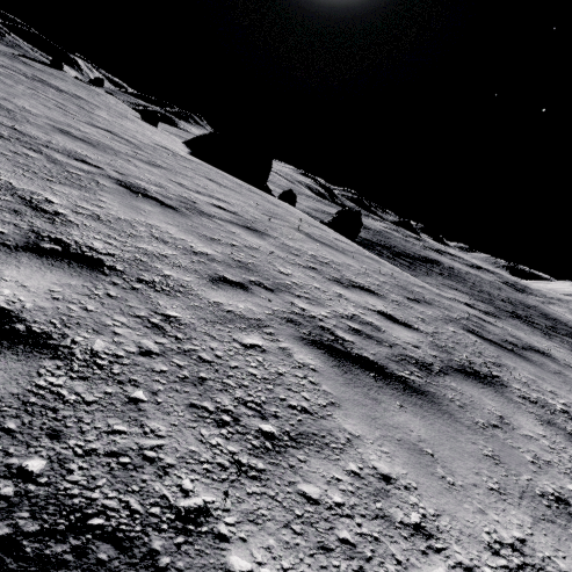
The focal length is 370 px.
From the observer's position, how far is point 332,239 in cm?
983

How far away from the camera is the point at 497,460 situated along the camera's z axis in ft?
7.86

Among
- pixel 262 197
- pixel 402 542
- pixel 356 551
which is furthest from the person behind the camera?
pixel 262 197

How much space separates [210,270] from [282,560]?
2.71 metres

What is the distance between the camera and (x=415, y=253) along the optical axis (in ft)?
232

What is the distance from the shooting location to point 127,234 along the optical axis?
3587mm

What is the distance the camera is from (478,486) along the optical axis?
2033mm

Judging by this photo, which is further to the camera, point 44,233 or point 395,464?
point 44,233

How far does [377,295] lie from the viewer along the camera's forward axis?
568cm

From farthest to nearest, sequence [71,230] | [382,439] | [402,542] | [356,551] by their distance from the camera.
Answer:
[71,230]
[382,439]
[402,542]
[356,551]

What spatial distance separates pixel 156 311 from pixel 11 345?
0.88 meters

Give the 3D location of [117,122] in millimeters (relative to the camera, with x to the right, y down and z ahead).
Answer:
(-7842, -7575, 17712)

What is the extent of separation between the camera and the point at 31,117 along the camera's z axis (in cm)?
810

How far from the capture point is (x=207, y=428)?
1623 mm

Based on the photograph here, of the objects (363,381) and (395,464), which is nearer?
(395,464)

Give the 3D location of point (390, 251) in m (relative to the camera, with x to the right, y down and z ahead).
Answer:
(17.85, -5.78, 63.92)

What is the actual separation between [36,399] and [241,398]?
2.98ft

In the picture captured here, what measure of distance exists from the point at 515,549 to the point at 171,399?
1762 millimetres

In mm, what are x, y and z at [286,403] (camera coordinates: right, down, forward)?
(1, 660, 2046)

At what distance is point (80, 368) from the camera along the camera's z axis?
166cm

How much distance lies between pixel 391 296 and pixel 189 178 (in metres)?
6.13

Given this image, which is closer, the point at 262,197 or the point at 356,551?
the point at 356,551

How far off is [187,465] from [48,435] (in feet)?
1.65
